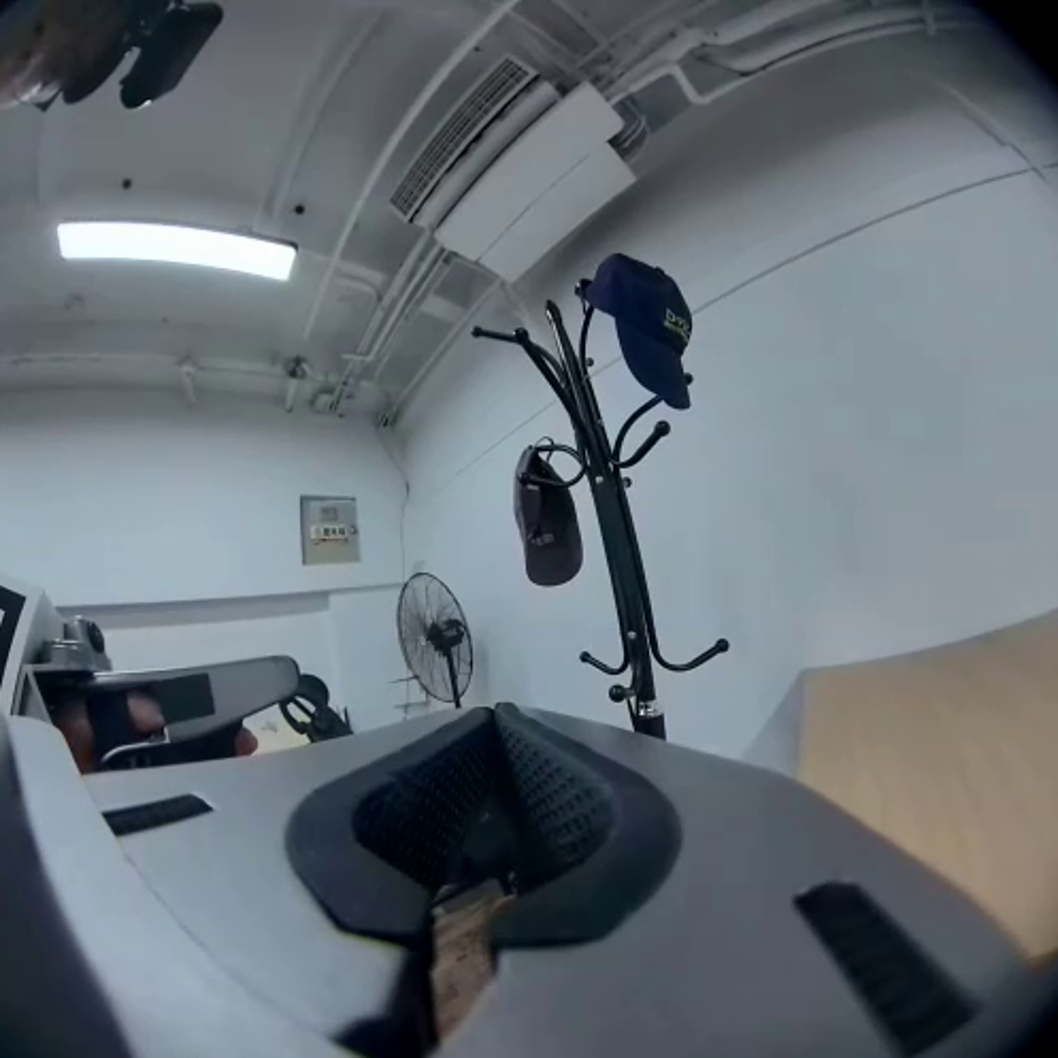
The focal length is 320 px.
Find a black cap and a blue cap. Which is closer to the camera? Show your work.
Black cap: at (550, 514), depth ≈ 72.6 cm
Blue cap: at (650, 324), depth ≈ 36.3 cm
Compare the depths: 36.3 < 72.6
Answer: blue cap
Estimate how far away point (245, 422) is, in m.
2.135
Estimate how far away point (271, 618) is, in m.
2.065
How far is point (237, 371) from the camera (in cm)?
185.1
